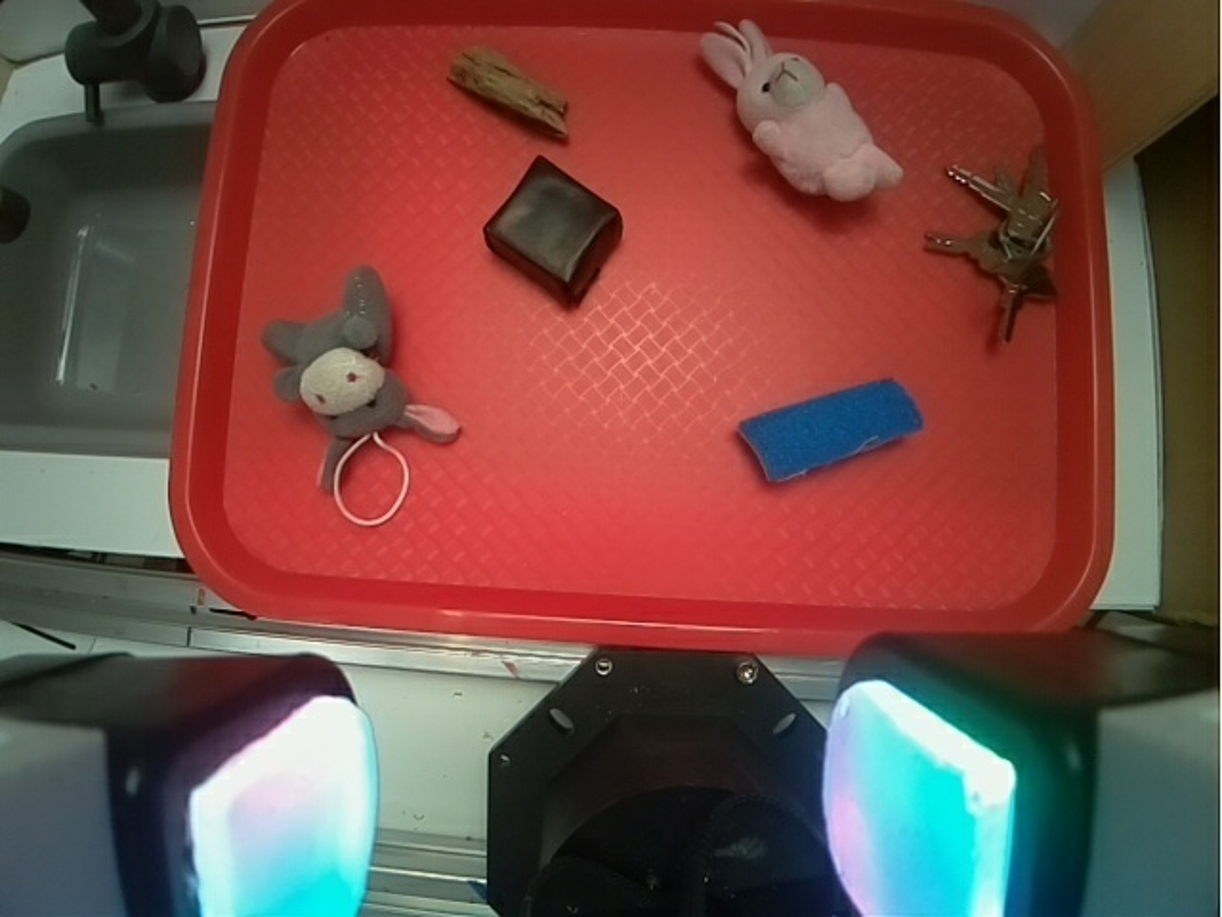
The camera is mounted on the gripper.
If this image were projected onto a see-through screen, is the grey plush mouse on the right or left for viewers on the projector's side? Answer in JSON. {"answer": "left"}
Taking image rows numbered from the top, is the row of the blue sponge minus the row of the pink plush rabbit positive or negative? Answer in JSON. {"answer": "positive"}
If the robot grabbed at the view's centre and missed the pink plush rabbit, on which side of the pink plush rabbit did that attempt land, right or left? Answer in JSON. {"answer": "left"}
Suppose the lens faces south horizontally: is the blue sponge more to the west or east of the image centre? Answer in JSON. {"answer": "west"}
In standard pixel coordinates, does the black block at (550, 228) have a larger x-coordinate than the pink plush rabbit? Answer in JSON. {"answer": "no"}
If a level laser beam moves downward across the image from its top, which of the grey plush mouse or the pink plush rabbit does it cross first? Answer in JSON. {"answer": "the pink plush rabbit"}
